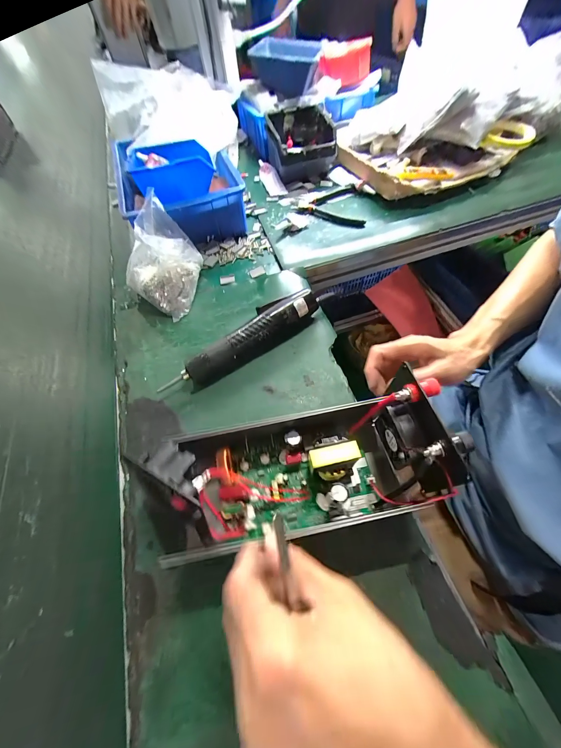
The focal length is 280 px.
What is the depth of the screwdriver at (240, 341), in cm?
36.4
